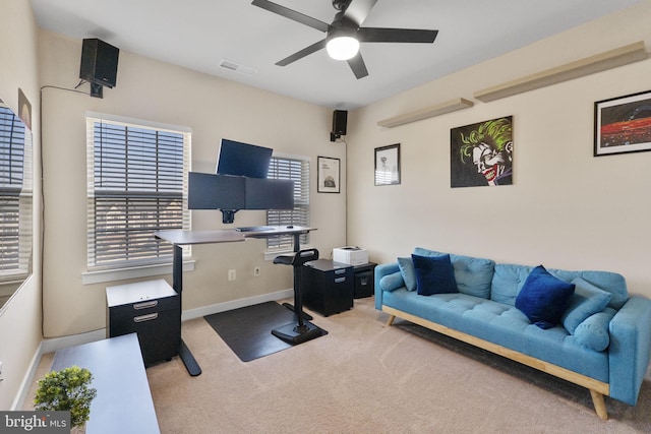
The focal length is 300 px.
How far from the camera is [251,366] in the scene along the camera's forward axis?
2432 millimetres

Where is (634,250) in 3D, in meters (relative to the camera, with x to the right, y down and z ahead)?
(2.36, 0.26, 2.32)

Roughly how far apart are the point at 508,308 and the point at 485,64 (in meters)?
2.43

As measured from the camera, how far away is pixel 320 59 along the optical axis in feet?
10.0

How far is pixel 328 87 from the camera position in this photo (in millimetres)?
3781

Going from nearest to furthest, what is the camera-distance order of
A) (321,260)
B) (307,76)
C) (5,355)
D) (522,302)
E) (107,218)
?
(5,355) < (522,302) < (107,218) < (307,76) < (321,260)

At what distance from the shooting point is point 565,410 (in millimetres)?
1923

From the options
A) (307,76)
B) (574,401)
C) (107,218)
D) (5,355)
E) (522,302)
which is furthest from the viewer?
(307,76)

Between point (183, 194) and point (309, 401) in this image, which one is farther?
point (183, 194)

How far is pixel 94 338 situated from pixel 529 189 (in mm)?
4309

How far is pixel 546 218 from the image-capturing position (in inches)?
108

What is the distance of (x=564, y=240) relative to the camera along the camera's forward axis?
105 inches

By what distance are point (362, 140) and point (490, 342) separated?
309 cm

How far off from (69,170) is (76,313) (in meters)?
1.29

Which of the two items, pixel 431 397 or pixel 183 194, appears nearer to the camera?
pixel 431 397

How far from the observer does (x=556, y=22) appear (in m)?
2.49

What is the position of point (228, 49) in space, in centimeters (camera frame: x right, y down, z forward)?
(-93, -160, 288)

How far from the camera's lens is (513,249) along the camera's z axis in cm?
298

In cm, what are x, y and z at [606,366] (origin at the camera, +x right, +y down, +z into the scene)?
(171, 91, 184)

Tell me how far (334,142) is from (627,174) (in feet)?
10.7

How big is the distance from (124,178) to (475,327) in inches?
136

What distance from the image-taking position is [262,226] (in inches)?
151
